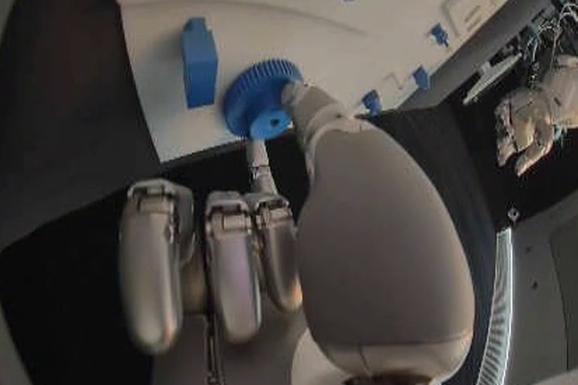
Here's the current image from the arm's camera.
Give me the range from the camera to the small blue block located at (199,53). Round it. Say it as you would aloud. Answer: Six centimetres.
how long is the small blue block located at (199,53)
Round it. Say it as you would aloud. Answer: Three centimetres.
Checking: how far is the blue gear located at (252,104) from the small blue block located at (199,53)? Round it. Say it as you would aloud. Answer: Six centimetres.
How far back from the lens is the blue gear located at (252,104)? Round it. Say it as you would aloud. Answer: Eleven centimetres.
